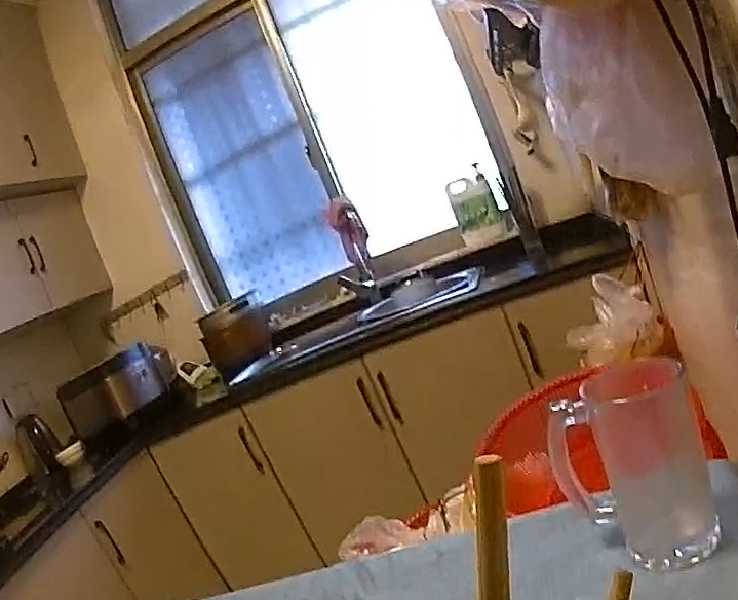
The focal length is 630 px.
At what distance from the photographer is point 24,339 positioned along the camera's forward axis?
2.11m

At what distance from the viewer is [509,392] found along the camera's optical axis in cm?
150.9

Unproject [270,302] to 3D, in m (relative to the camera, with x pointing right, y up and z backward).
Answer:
(-0.364, 0.000, -2.327)

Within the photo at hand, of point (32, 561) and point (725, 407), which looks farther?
point (32, 561)

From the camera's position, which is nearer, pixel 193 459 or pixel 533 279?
pixel 533 279

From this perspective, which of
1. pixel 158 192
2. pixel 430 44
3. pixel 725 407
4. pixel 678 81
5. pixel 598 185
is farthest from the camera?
pixel 158 192

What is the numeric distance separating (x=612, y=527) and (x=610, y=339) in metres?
0.76

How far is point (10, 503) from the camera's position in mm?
1607

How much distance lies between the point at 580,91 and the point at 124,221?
1.98 metres

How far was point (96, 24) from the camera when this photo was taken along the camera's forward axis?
2.17 m

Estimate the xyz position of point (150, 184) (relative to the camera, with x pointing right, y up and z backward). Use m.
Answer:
(-0.807, 0.462, -2.222)

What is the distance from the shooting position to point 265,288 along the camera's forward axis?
7.661 ft

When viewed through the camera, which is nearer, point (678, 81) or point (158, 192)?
point (678, 81)

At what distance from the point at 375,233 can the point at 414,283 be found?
443 mm

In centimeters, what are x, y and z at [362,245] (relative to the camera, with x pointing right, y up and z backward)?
(-2.1, 16.3, -186.0)

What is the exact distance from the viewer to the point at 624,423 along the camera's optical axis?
0.41 m

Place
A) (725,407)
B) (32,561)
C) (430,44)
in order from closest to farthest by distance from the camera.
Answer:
(725,407)
(32,561)
(430,44)

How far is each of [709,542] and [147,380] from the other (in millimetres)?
1719

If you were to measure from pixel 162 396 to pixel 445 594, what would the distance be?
1.58 metres

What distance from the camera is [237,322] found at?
2020mm

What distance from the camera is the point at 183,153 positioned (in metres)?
2.32

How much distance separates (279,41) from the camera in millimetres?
2130

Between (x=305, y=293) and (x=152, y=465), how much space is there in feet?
2.72
